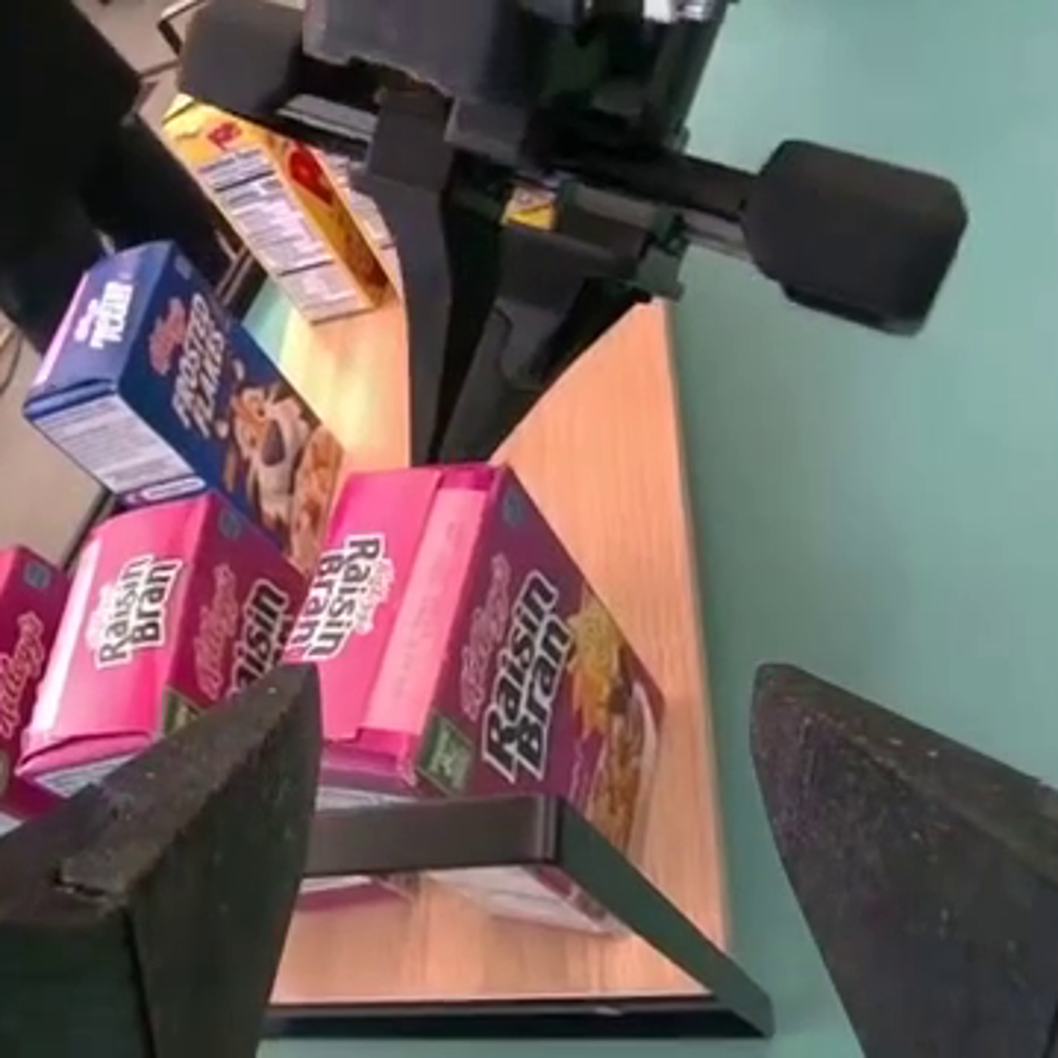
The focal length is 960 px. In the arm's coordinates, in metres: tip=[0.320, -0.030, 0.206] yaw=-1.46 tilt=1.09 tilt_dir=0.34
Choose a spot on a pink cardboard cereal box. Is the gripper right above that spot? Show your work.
Pink cardboard cereal box: pixel (486, 680)
Spot straight below the gripper: below the picture
Offset right in the picture: about -0.029 m
Offset up in the picture: about 0.046 m
Picture right, in the arm's axes = (cos(yaw), sin(yaw)) = (cos(-1.46), sin(-1.46)) = (0.111, -0.994)
Picture up, in the arm's axes = (-sin(yaw), cos(yaw)) = (0.994, 0.111)
Move = offset right * picture right + offset up * picture up = -0.029 * (0.111, -0.994) + 0.046 * (0.994, 0.111) = (0.043, 0.034) m
New position = tip + move = (0.320, -0.030) + (0.043, 0.034) = (0.363, 0.004) m
Length of the move = sqrt(0.043^2 + 0.034^2) = 0.055 m
Lined up (within 0.02 m)? 0.055 >= 0.02, so no
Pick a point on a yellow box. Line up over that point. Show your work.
Yellow box: pixel (257, 171)
Spot straight below the gripper: below the picture
Offset right in the picture: about -0.135 m
Offset up in the picture: about 0.332 m
Picture right, in the arm's axes = (cos(yaw), sin(yaw)) = (cos(-1.46), sin(-1.46)) = (0.111, -0.994)
Picture up, in the arm's axes = (-sin(yaw), cos(yaw)) = (0.994, 0.111)
Move = offset right * picture right + offset up * picture up = -0.135 * (0.111, -0.994) + 0.332 * (0.994, 0.111) = (0.315, 0.171) m
New position = tip + move = (0.320, -0.030) + (0.315, 0.171) = (0.635, 0.141) m
Length of the move = sqrt(0.315^2 + 0.171^2) = 0.358 m
Lined up to begin with (within 0.02 m)? 0.358 >= 0.02, so no
